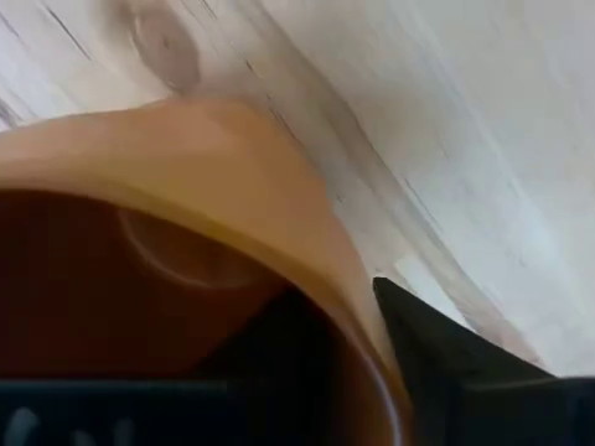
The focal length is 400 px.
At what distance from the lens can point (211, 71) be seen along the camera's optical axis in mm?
124

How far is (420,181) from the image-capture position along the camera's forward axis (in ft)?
0.454

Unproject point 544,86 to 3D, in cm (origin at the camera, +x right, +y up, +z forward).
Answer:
(7.9, 4.3, 12.4)

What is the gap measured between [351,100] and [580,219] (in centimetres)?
9.6

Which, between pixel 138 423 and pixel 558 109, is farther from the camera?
pixel 558 109

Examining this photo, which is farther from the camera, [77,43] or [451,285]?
[451,285]

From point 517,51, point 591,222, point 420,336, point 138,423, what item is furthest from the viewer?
point 591,222

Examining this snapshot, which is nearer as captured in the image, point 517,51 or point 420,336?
point 420,336

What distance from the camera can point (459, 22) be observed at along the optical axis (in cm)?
11.7

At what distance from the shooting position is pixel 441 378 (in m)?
0.061

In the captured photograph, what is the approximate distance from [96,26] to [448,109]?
11.0 cm

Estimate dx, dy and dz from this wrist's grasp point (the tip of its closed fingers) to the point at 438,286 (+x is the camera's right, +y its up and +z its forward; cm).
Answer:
(4.2, -0.5, 4.8)

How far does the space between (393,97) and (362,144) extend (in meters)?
0.018

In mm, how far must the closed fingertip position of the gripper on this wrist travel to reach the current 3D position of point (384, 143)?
55

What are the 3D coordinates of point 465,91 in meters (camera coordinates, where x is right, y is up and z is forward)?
(0.053, 0.042, 0.126)

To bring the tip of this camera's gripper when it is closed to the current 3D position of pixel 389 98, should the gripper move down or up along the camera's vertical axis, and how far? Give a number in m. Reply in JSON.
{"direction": "up", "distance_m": 0.060}

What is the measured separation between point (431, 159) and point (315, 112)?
4.3 cm

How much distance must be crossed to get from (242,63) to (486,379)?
10.7 cm

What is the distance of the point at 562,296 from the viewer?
0.519 ft

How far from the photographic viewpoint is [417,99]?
0.127 meters

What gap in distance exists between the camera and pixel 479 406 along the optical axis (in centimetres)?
5.1

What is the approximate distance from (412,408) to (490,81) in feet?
0.336

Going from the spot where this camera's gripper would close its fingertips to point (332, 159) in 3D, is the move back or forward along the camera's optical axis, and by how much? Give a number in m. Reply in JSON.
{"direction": "forward", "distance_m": 0.027}

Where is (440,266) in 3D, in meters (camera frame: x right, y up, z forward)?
(0.055, -0.017, 0.153)

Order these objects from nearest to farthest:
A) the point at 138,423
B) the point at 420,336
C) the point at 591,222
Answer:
the point at 138,423, the point at 420,336, the point at 591,222

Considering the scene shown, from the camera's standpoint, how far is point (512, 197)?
14.0 centimetres

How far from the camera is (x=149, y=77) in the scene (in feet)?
0.411
